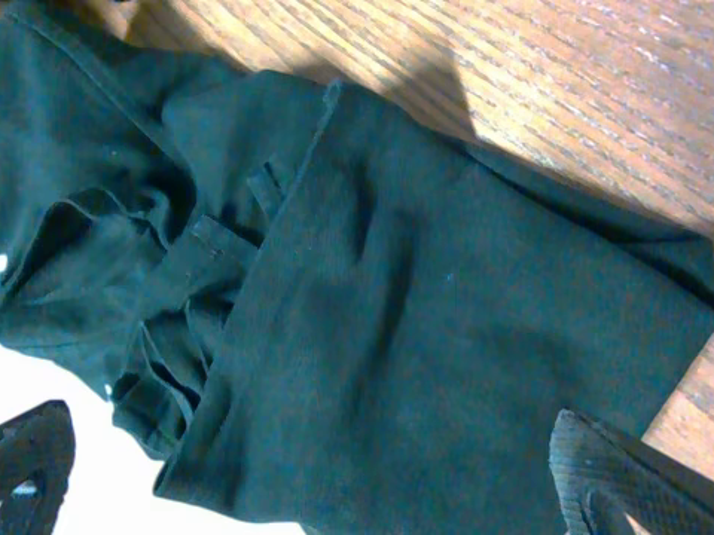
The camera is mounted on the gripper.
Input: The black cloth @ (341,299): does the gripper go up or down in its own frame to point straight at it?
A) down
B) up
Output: A
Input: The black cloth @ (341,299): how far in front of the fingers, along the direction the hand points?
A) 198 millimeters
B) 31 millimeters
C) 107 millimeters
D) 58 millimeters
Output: C
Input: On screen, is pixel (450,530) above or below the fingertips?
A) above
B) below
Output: B
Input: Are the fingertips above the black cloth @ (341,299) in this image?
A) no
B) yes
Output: A
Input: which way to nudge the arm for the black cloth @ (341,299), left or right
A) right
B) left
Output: A
